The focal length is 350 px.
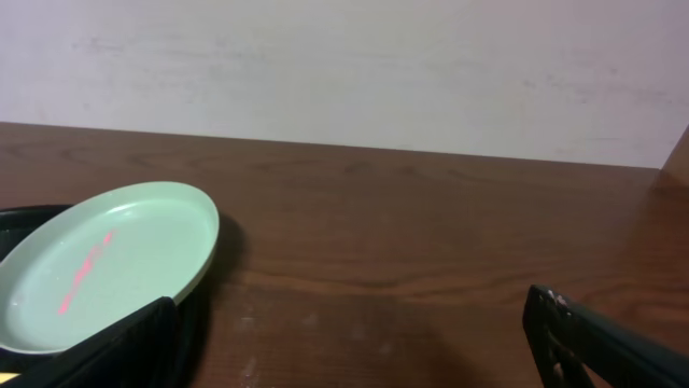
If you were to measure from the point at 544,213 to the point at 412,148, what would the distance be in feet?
0.762

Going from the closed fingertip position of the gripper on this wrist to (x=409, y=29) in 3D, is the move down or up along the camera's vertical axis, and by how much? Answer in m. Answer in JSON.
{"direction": "up", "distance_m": 0.277}

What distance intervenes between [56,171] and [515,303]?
23.28 inches

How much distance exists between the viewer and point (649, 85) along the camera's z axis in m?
0.554

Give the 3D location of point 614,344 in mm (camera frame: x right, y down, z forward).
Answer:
(51, 28, 64)

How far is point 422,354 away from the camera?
0.901 ft

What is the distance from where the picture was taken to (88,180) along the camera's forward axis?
0.463m

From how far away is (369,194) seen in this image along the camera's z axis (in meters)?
0.481

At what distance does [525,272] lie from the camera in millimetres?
366

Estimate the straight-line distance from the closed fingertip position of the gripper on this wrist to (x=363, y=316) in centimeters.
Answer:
22.0

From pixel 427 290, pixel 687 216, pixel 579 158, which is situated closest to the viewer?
pixel 427 290

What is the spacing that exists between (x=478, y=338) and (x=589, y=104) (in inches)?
19.15

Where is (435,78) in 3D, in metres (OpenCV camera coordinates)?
(0.149, -0.181, 0.552)

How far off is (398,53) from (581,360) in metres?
0.526

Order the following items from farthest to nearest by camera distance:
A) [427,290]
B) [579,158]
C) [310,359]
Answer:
[579,158]
[427,290]
[310,359]

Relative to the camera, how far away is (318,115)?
0.586 m

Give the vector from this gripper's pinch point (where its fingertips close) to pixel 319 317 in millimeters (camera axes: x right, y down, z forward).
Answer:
(-19, 72, 204)

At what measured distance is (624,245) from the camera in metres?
0.418

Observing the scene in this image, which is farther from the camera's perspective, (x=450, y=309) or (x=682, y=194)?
(x=682, y=194)

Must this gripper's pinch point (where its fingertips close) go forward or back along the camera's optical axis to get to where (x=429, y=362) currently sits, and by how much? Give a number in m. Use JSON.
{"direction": "forward", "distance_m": 0.174}

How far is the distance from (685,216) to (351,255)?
0.491 m

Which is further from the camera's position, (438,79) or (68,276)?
(438,79)

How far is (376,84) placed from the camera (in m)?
0.558

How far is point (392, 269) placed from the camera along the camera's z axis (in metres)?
0.356

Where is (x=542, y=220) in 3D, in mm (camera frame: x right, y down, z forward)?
(262, 36, 454)

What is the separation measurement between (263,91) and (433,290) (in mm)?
410

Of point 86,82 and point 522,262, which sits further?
point 86,82
